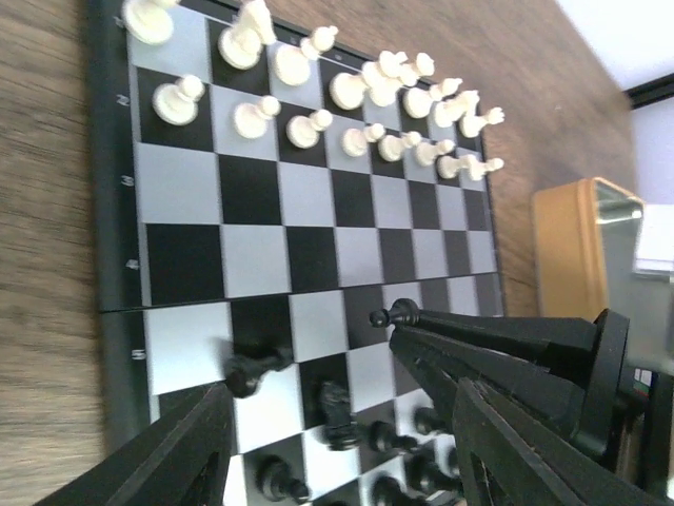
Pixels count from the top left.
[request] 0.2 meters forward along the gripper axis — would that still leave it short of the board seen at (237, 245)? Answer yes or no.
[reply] No.
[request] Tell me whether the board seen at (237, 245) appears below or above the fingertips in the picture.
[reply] Above.
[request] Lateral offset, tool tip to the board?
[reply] 0.046 meters left.
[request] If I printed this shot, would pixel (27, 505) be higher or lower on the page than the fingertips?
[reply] Lower.
